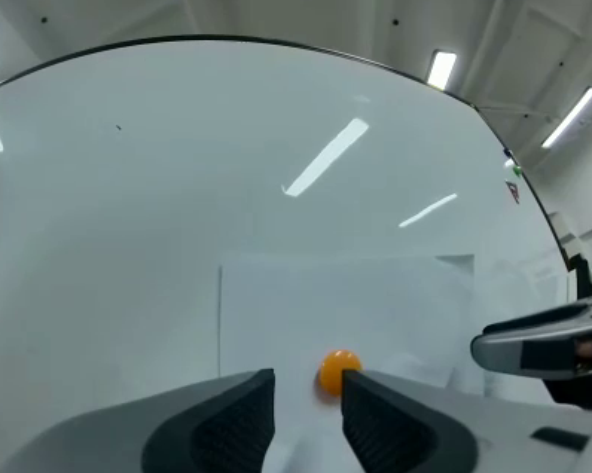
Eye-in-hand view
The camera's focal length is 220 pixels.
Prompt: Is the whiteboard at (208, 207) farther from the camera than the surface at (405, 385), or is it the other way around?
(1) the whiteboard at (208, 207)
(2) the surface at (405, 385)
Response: 1

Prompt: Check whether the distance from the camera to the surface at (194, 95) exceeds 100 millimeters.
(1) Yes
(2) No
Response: 1

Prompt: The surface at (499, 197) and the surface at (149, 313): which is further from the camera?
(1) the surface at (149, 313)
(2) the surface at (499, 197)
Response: 2

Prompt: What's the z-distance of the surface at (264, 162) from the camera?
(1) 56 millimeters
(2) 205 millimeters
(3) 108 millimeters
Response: 2

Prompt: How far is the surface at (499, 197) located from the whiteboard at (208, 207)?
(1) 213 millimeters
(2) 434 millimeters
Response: 2

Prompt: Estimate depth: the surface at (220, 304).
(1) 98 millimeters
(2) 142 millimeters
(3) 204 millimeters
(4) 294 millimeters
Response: 2

